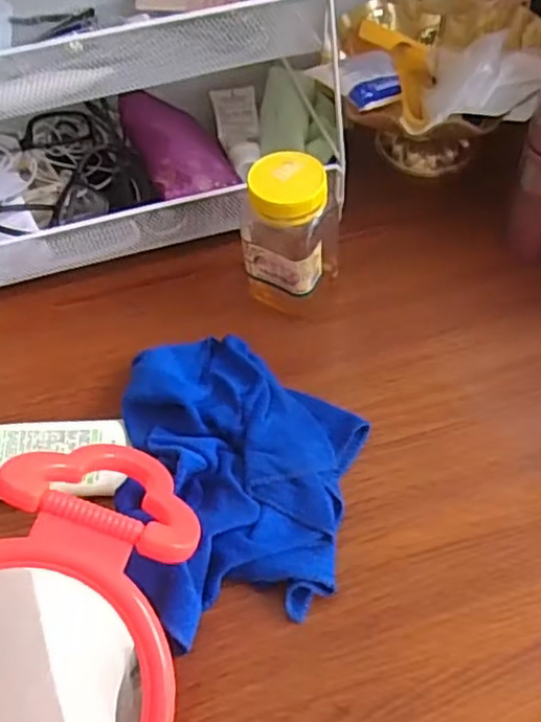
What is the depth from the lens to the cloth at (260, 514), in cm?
45.0
